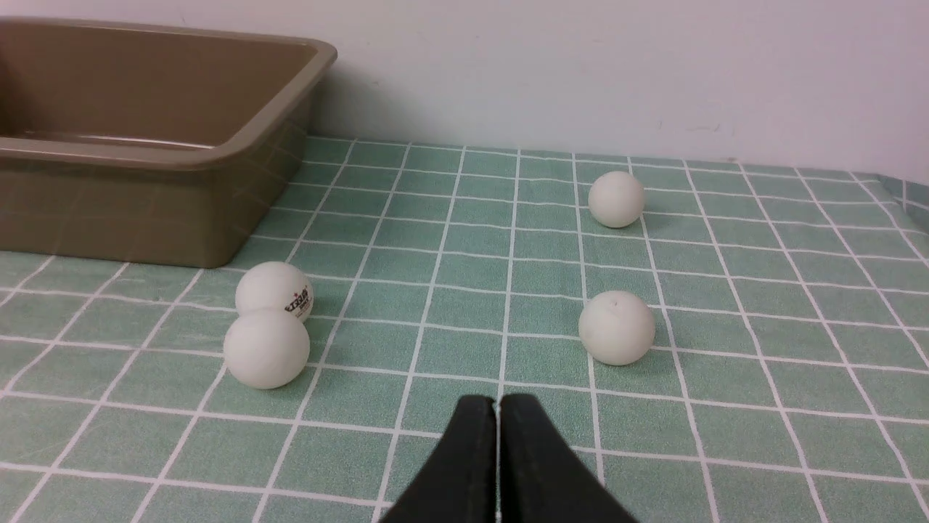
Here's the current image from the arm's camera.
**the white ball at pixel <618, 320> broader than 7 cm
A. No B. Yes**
A

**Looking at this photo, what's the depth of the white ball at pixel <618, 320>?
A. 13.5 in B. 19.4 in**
A

